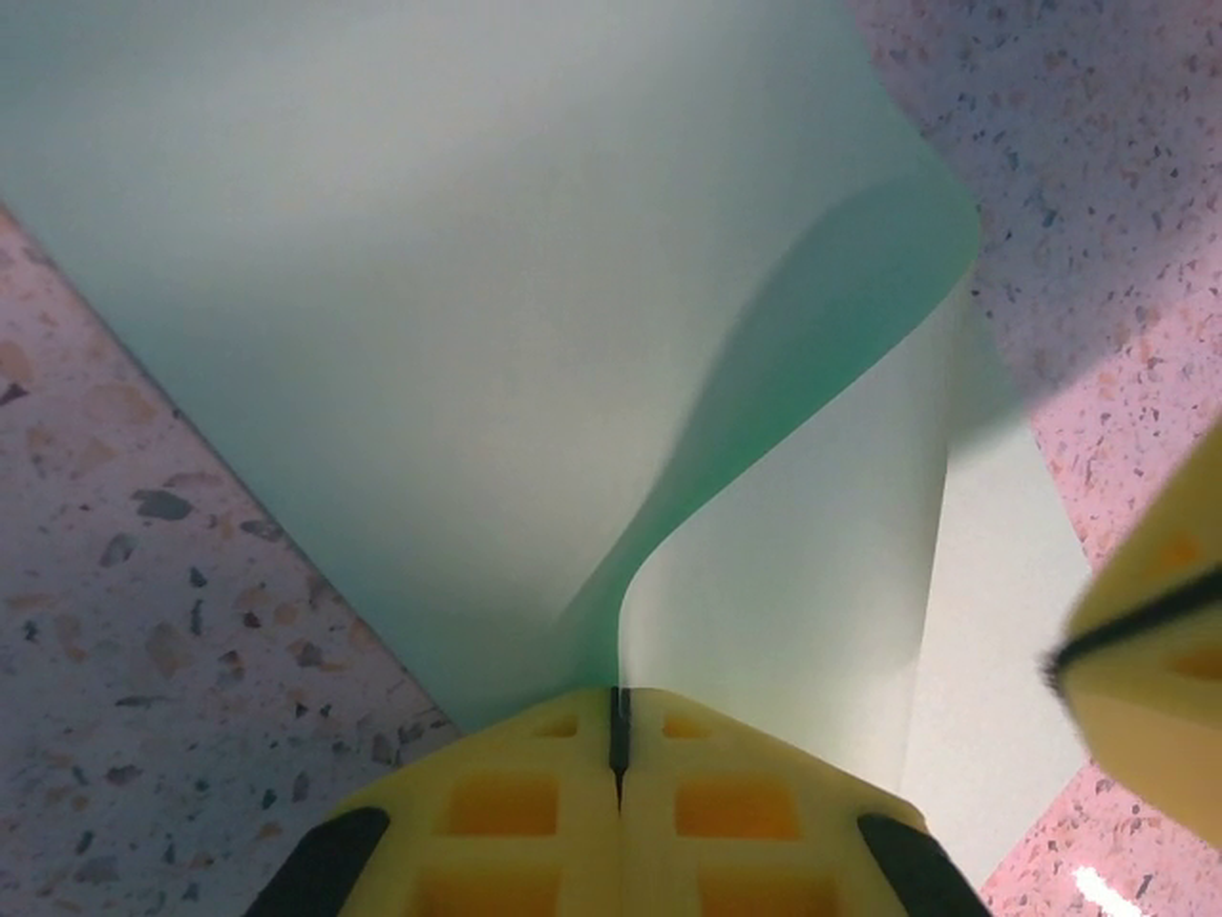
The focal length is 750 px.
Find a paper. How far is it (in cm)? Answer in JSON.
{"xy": [480, 287], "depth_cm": 8.3}
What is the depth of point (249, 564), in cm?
7.7
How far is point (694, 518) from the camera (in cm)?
9.6
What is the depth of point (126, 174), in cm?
6.9
